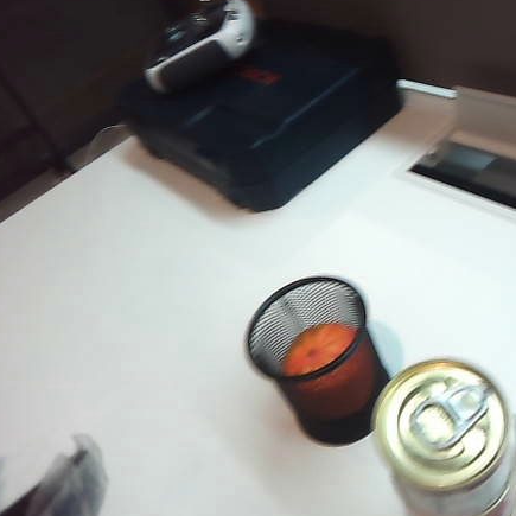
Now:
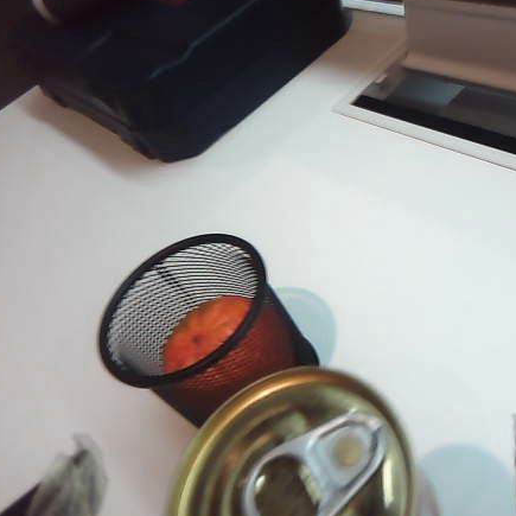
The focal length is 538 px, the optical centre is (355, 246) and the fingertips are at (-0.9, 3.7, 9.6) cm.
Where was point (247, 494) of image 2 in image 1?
[415, 421]
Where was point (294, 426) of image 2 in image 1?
[437, 389]
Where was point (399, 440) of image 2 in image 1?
[498, 396]
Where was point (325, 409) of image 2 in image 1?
[454, 380]
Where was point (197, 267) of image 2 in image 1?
[311, 300]
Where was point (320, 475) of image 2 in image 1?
[456, 411]
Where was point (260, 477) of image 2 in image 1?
[421, 413]
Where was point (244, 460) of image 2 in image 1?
[408, 405]
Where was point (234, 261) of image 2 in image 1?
[340, 297]
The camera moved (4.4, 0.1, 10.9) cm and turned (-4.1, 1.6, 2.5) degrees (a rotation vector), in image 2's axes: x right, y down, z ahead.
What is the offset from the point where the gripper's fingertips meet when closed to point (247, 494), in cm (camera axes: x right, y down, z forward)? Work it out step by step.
Same point in image 1: (415, 421)
Lens distortion: small
With the camera's turn undone = (415, 421) rotated by (4.1, -1.6, -2.5) degrees = (405, 377)
Shift in x = 405 − 247 = 158 px
Pixels from centre = 405 − 355 = 50 px
Depth = (focal length × move right − pixels from centre × move ahead) / shift = (538 × 4.4 − 50 × 10.9) / 158 = (2367.2 − 545) / 158 = 1822.2 / 158 = 11.5 cm
Right of the camera = (x − centre x) × depth / focal length = (247 − 355) × 11.5 / 538 = -2.3 cm
Down from the camera = (y − centre y) × depth / focal length = (494 − 246) × 11.5 / 538 = 5.3 cm
From the fingertips = (right, down, depth) − fingertips = (-2.3, 5.3, 11.5) − (-0.9, 3.7, 9.6) = (-1.4, 1.6, 1.9) cm
Between the fingers? no
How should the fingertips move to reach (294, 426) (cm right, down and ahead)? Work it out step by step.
Same point in image 1: (437, 389)
Lens distortion: small
With the camera's turn undone = (437, 389) rotated by (4.1, -1.6, -2.5) degrees = (426, 345)
Shift in x = 426 − 294 = 132 px
Pixels from centre = 426 − 355 = 71 px
Depth = (focal length × move right − pixels from centre × move ahead) / shift = (538 × 4.4 − 71 × 10.9) / 132 = (2367.2 − 773.9) / 132 = 1593.3 / 132 = 12.1 cm
Right of the camera = (x − centre x) × depth / focal length = (294 − 355) × 12.1 / 538 = -1.4 cm
Down from the camera = (y − centre y) × depth / focal length = (426 − 246) × 12.1 / 538 = 4.0 cm
From the fingertips = (right, down, depth) − fingertips = (-1.4, 4.0, 12.1) − (-0.9, 3.7, 9.6) = (-0.5, 0.3, 2.5) cm
Between the fingers? no
